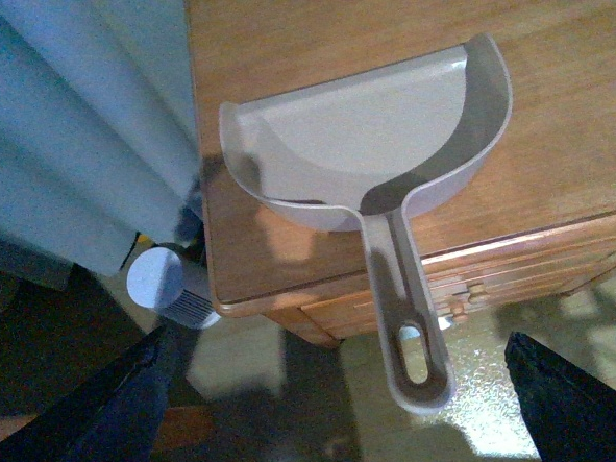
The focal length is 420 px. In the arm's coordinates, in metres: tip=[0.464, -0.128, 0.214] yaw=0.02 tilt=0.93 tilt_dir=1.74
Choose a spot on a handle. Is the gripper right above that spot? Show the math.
Handle: pixel (403, 305)
Where the gripper would land: (379, 416)
Error right in the picture ≈ 0.024 m
Error up in the picture ≈ 0.045 m
Picture right, in the arm's axes = (cos(yaw), sin(yaw)) = (cos(0.02), sin(0.02)) = (1.000, 0.020)
Picture up, in the arm's axes = (-sin(yaw), cos(yaw)) = (-0.020, 1.000)
Move = error right * picture right + error up * picture up = 0.024 * (1.000, 0.020) + 0.045 * (-0.020, 1.000) = (0.023, 0.045) m
Target = tip + move = (0.464, -0.128) + (0.023, 0.045) = (0.487, -0.083) m
Distance to move = sqrt(0.023^2 + 0.045^2) = 0.051 m
Lined up (within 0.02 m)? 0.051 >= 0.02, so no
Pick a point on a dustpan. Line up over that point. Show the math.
Dustpan: pixel (362, 151)
Where the gripper would land: (379, 416)
Error right in the picture ≈ 0.004 m
Error up in the picture ≈ 0.191 m
Picture right, in the arm's axes = (cos(yaw), sin(yaw)) = (cos(0.02), sin(0.02)) = (1.000, 0.020)
Picture up, in the arm's axes = (-sin(yaw), cos(yaw)) = (-0.020, 1.000)
Move = error right * picture right + error up * picture up = 0.004 * (1.000, 0.020) + 0.191 * (-0.020, 1.000) = (0.000, 0.191) m
Target = tip + move = (0.464, -0.128) + (0.000, 0.191) = (0.464, 0.063) m
Distance to move = sqrt(0.000^2 + 0.191^2) = 0.191 m
Lined up already (within 0.02 m)? 0.191 >= 0.02, so no
